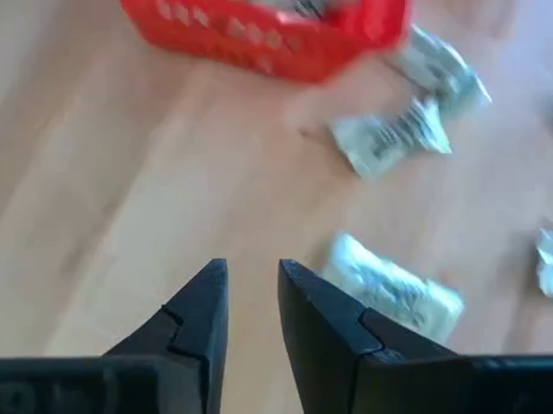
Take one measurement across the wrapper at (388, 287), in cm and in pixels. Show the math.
True size ≈ 6.1 cm
Edge pixels: (329, 255), (456, 323)
Apparent size = √((456 - 329)² + (323 - 255)²) = 144 px
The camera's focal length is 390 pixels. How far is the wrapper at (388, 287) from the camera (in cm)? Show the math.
Distance = focal length × true size / apparent size = 390 × 6.1 / 144 = 16.5 cm
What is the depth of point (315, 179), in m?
0.179
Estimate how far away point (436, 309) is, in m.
0.166
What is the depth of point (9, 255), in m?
0.164
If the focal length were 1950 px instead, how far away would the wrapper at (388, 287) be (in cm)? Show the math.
Distance = focal length × true size / apparent size = 1950 × 6.1 / 144 = 82.6 cm
